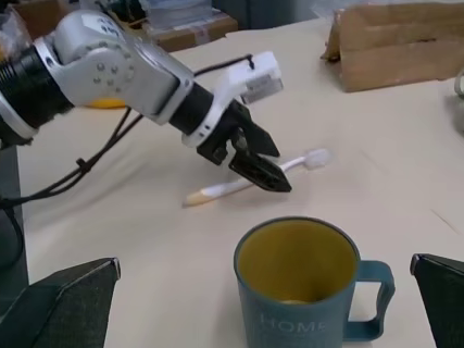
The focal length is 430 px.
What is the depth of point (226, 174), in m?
0.49
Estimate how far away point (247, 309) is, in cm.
27.0
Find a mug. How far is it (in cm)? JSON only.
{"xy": [300, 268], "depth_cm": 31.1}
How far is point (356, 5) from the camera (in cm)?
60.9
